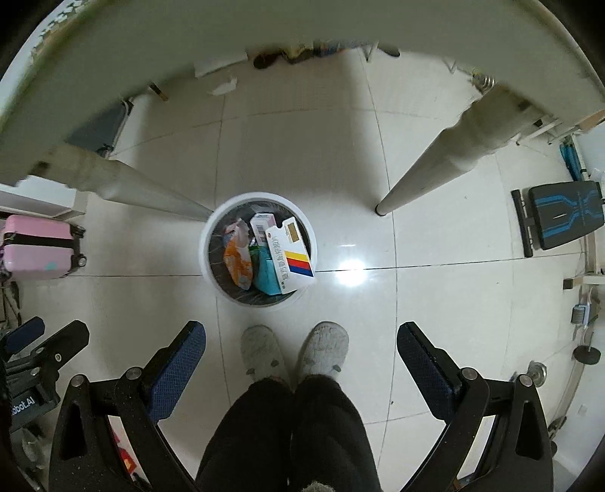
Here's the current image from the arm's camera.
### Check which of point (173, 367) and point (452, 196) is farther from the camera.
point (452, 196)

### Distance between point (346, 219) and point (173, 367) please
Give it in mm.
roughly 681 mm

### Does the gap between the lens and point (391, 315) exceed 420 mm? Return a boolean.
true

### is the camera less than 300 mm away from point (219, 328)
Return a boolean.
false

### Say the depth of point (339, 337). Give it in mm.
roughly 665 mm

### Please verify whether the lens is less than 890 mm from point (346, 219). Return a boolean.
true

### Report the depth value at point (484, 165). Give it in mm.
roughly 685 mm

